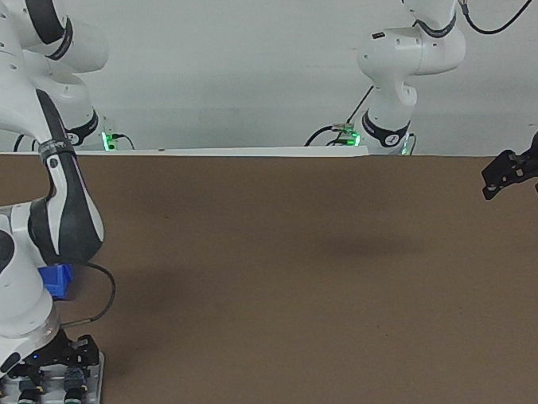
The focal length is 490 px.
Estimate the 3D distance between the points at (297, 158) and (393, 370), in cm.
57.7
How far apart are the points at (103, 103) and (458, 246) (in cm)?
136.0
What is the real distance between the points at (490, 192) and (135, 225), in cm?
70.9
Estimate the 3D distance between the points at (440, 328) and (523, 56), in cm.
133.0
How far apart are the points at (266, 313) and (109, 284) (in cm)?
33.1
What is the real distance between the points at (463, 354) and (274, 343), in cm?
36.2
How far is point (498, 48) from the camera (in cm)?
173.2
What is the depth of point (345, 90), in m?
1.850
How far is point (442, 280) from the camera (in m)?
1.031
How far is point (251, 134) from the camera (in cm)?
201.4
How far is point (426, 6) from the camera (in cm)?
101.9
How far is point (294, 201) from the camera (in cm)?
116.3
